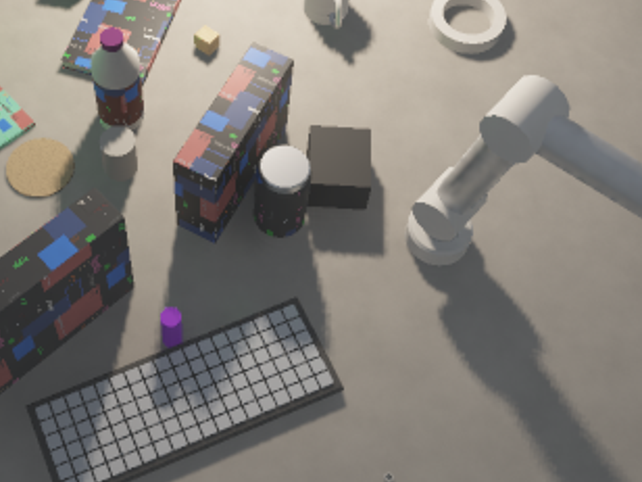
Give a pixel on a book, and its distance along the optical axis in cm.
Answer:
(126, 11), 152.5 cm

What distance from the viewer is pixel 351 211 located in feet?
4.658

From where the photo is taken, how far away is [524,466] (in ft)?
4.206

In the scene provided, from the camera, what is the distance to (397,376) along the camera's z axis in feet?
4.324

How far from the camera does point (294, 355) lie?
129.9 cm

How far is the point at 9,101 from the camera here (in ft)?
4.731

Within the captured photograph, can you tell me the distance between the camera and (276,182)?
1.282 m

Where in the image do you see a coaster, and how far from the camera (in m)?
[40,167], 1.403 m

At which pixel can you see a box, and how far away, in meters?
[9,316], 1.131 meters

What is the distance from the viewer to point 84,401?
1.250m
